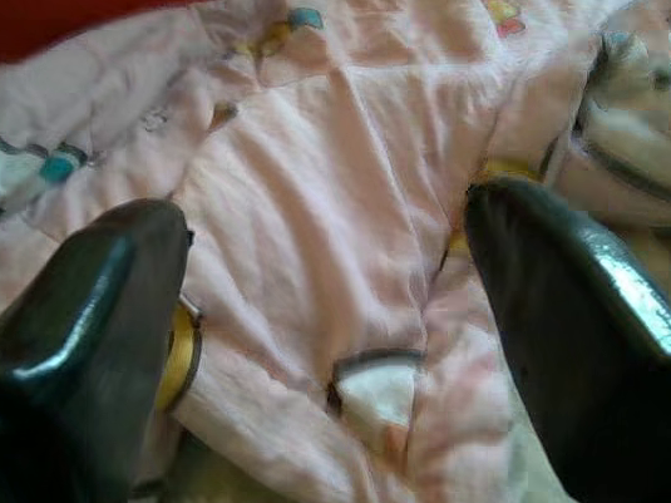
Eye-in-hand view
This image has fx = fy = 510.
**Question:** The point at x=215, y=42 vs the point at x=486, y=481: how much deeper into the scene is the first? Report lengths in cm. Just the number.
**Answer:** 38.1

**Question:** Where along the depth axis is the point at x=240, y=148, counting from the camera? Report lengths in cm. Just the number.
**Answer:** 28.9

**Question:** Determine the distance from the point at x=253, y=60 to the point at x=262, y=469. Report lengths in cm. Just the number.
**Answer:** 45.6

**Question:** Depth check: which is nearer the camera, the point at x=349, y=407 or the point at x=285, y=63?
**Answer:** point at x=349, y=407

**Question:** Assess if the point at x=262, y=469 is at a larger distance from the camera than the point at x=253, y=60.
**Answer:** No

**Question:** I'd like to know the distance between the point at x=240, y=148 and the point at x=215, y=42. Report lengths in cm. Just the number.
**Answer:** 37.3

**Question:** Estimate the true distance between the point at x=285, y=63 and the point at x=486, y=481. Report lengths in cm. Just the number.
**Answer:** 45.4

